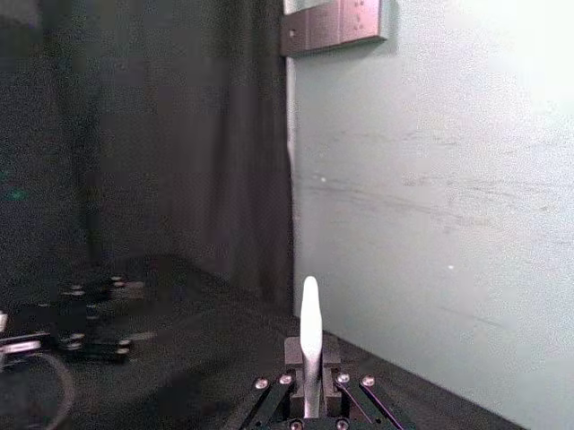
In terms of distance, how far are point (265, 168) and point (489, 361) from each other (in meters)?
0.641

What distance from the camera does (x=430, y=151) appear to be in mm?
682

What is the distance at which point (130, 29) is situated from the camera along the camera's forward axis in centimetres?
72.0

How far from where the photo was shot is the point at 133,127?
76.9 cm

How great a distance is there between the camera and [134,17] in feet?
2.358

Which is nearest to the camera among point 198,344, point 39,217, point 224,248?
point 198,344

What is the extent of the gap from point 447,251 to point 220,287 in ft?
1.485

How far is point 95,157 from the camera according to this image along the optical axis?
0.744 meters

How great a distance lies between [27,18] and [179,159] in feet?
1.210

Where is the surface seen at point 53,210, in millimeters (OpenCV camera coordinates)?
(-476, -10, 715)

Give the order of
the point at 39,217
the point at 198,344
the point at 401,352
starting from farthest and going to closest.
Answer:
1. the point at 401,352
2. the point at 39,217
3. the point at 198,344

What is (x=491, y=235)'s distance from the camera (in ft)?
2.077

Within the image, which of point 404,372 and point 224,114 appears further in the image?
point 224,114

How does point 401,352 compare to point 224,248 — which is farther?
point 224,248

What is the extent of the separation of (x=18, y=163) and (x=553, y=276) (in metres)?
0.971

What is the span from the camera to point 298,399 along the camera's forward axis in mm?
127

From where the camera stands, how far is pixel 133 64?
738mm

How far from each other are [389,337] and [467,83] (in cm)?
56.1

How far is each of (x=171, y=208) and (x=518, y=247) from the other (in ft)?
2.408

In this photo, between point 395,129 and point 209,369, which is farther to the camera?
point 395,129

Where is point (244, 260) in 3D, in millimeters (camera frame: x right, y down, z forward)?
(-114, 121, 960)

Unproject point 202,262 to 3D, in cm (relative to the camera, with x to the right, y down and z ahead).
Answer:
(-22.1, 12.4, 92.5)

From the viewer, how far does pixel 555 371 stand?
0.602 meters
